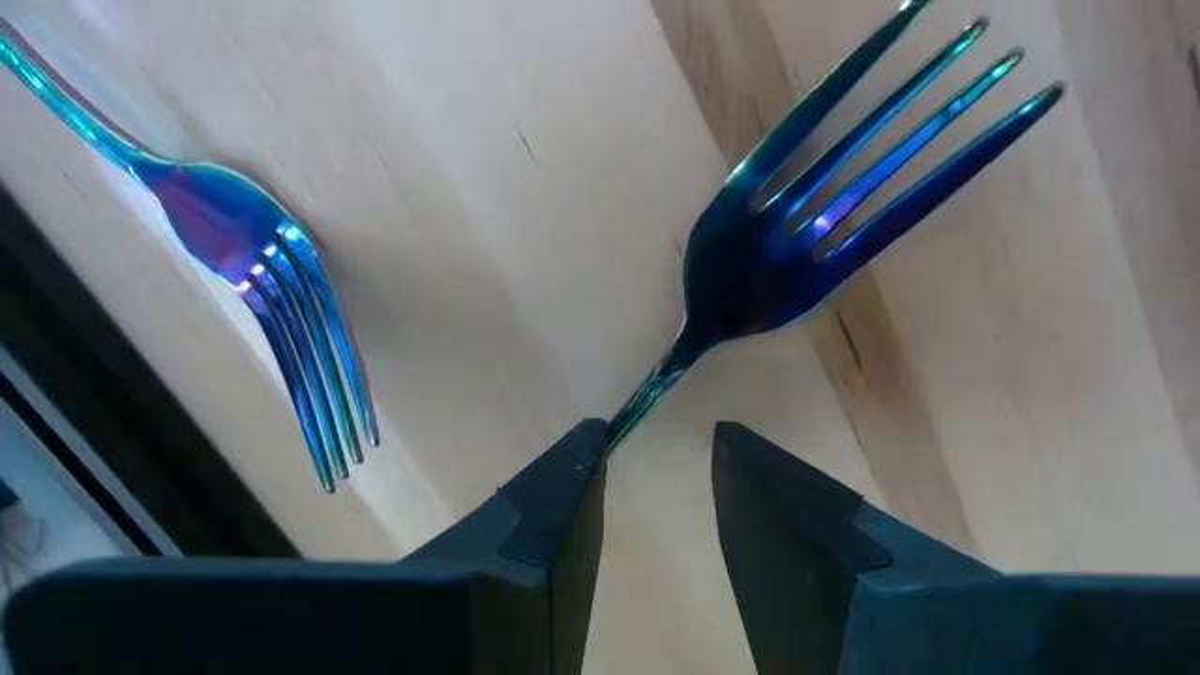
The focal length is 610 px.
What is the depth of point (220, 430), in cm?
13.5
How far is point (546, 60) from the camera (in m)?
0.087
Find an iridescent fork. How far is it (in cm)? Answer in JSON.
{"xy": [773, 255], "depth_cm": 9.0}
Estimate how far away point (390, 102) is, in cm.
9.5
